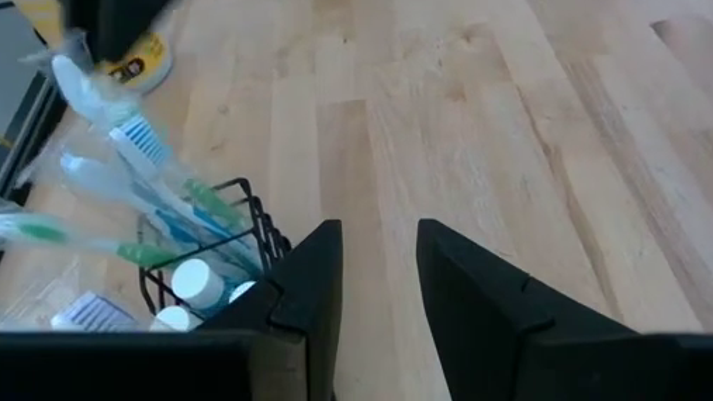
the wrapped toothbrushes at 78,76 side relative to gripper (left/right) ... left
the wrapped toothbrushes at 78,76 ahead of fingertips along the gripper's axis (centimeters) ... 12
